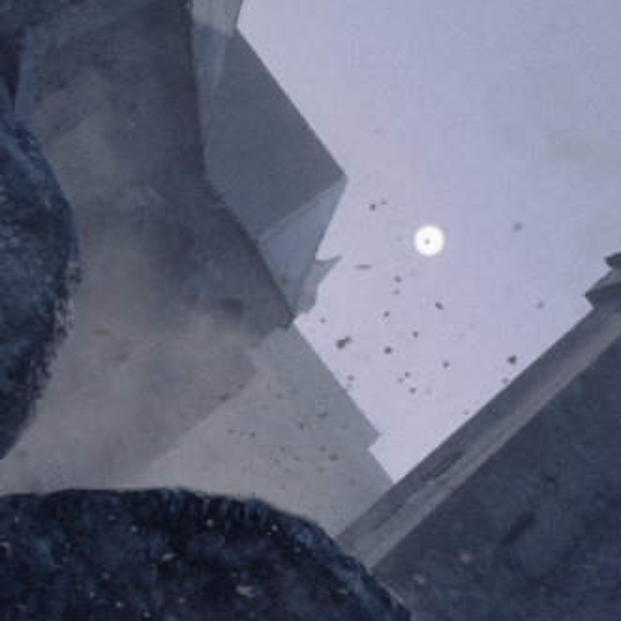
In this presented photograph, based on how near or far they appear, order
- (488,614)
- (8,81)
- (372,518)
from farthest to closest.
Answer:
(372,518), (488,614), (8,81)

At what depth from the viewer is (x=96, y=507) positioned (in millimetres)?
4446

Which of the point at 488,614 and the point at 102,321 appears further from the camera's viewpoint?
the point at 102,321

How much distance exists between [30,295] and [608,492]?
1068cm

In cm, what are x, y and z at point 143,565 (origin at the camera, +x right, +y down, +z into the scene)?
(-114, 181, 439)

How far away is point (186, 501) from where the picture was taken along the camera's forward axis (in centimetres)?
447

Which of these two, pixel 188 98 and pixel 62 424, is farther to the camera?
pixel 62 424

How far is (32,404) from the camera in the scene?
6230 mm

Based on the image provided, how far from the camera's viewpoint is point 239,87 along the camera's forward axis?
66.2 feet

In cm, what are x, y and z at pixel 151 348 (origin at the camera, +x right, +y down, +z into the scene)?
(-430, 108, 1747)

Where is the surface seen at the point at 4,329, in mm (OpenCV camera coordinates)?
(-2699, 182, 5843)

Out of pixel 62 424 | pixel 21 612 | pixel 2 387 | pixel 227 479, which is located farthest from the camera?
pixel 227 479

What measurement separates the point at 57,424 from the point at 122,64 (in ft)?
31.3

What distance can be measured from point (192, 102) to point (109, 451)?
956 cm

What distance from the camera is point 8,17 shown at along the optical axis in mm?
7961

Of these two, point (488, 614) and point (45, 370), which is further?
point (488, 614)

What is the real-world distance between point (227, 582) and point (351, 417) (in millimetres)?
45789

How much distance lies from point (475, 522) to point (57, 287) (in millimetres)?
8229

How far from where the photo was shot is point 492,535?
35.1ft

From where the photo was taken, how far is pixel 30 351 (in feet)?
19.4

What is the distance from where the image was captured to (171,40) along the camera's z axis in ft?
36.0

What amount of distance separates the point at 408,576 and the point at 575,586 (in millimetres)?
2935

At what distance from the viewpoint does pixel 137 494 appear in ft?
14.6
